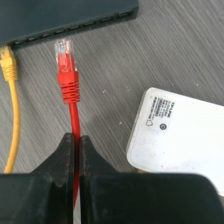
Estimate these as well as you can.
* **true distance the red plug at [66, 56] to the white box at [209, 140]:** 13 cm
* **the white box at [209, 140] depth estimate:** 17 cm
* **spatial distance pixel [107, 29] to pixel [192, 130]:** 12 cm
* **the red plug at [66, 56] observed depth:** 13 cm
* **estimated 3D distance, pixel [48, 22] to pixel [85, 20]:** 3 cm
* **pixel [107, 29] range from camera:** 20 cm
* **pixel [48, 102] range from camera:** 20 cm
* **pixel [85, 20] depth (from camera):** 17 cm
